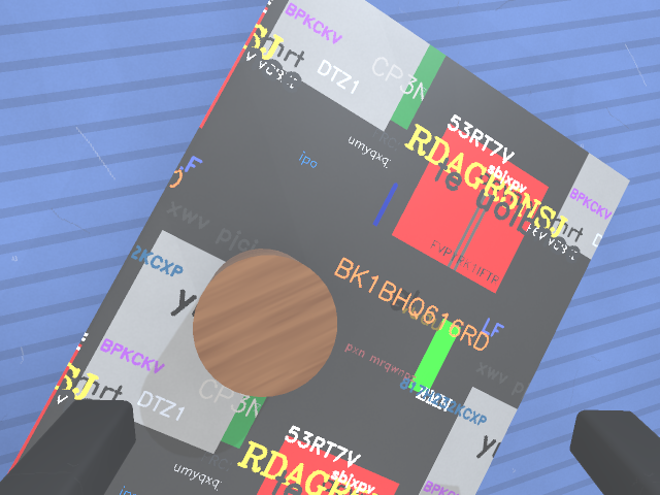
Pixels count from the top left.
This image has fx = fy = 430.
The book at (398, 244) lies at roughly 13.5 cm from the camera.
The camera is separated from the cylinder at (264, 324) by 9.8 cm.
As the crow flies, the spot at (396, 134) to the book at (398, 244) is 3.4 cm.
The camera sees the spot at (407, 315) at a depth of 13.7 cm.
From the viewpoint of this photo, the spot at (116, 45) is 13.3 cm away.
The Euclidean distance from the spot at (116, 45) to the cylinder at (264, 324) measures 10.1 cm.
